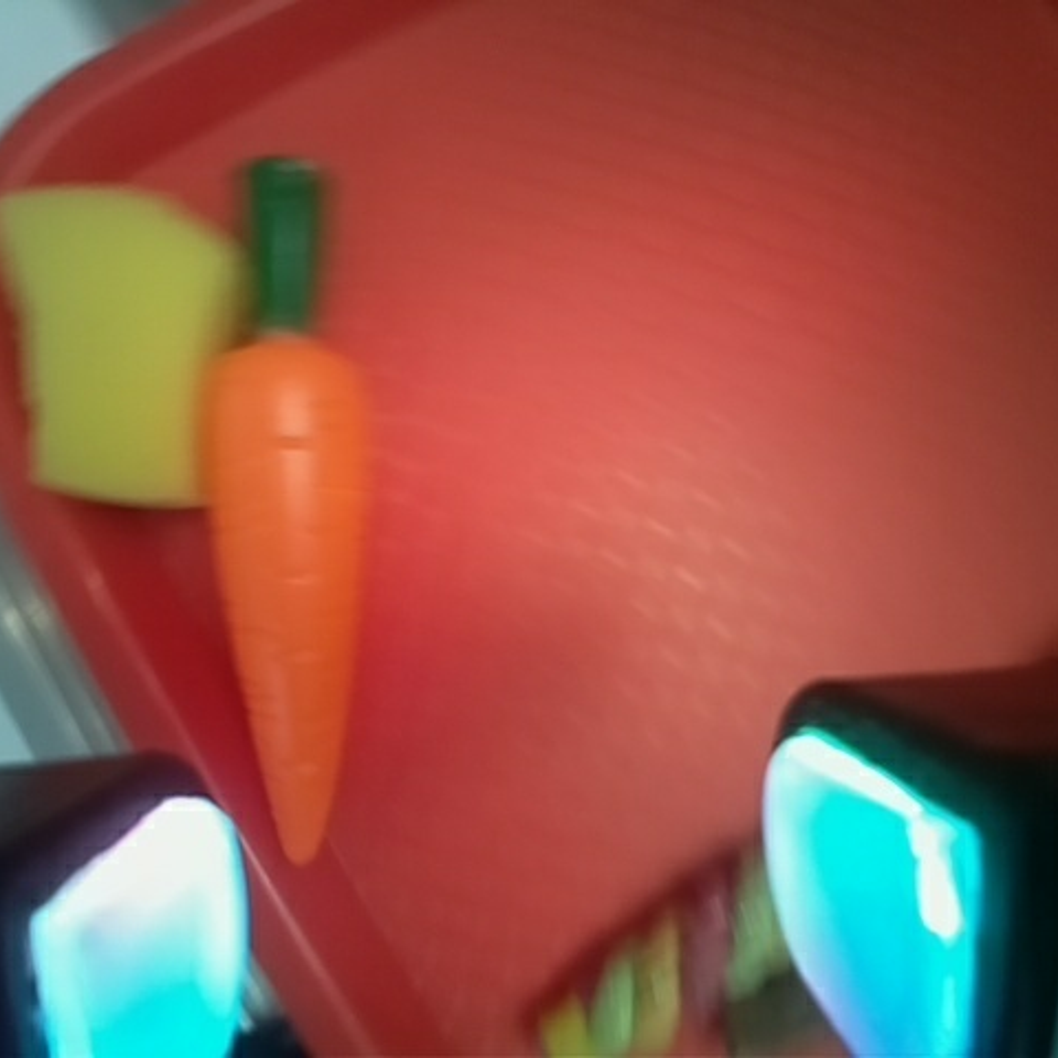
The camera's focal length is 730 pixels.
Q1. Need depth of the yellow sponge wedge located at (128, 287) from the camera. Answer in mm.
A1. Roughly 121 millimeters from the viewpoint.

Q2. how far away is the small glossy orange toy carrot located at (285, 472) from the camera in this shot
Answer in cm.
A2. 12.4 centimeters.

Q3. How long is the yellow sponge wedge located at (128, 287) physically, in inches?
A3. Approximately 2.1 inches.

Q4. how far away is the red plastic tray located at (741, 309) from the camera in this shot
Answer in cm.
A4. Around 15.6 centimeters.

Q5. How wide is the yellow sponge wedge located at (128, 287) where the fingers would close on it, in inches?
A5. My estimate is 1.3 inches.

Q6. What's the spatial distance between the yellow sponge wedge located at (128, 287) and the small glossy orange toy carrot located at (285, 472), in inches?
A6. It's about 1.6 inches.

